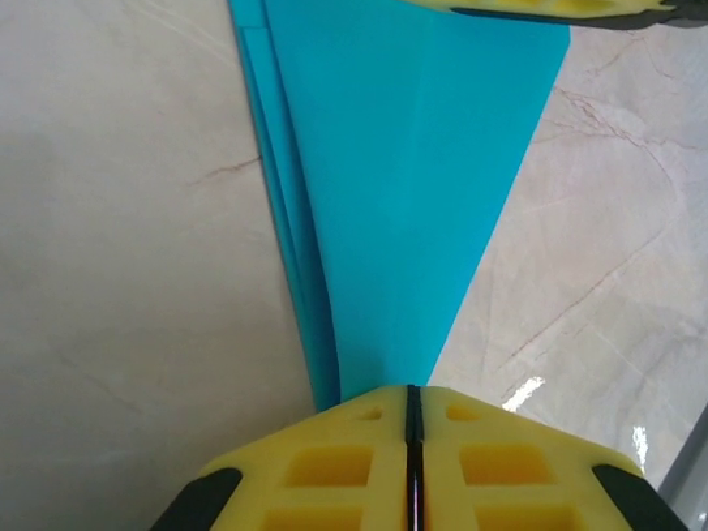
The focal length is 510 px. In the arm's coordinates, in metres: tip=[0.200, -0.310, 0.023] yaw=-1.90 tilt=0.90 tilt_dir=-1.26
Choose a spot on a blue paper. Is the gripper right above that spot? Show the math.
Blue paper: pixel (395, 110)
Spot straight below the gripper: (384, 403)
Gap right in the picture ≈ -0.003 m
Gap up in the picture ≈ 0.055 m
Picture right, in the arm's axes = (cos(yaw), sin(yaw)) = (cos(-1.90), sin(-1.90)) = (-0.323, -0.946)
Picture up, in the arm's axes = (-sin(yaw), cos(yaw)) = (0.946, -0.323)
Move = gap right * picture right + gap up * picture up = -0.003 * (-0.323, -0.946) + 0.055 * (0.946, -0.323) = (0.053, -0.015) m
New position = tip + move = (0.200, -0.310) + (0.053, -0.015) = (0.253, -0.325) m
Length of the move = sqrt(0.053^2 + (-0.015)^2) = 0.055 m
Lined up (within 0.02 m)? 0.055 >= 0.02, so no
